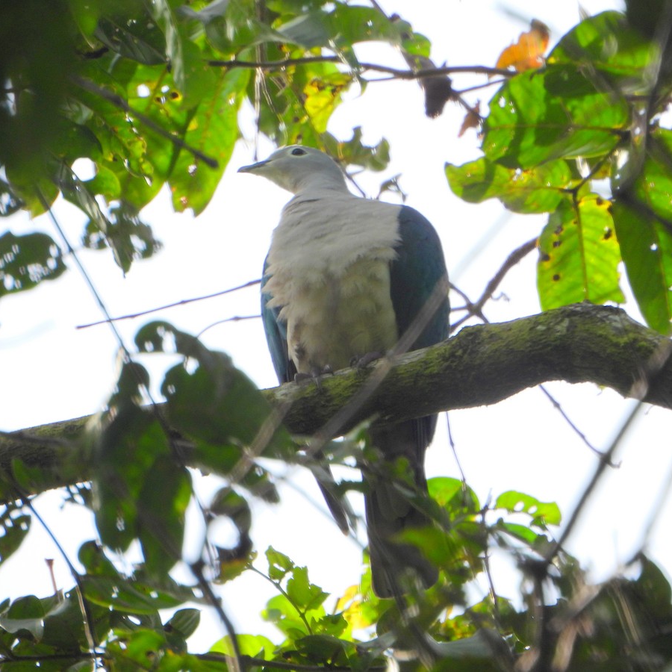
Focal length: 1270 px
### how wide is the bird @ (357, 323), more than 0.4 metres? Return a boolean.
false

### distance from camera to the bird @ (357, 323)? Give it in metres. Leave out the unit.
1.21

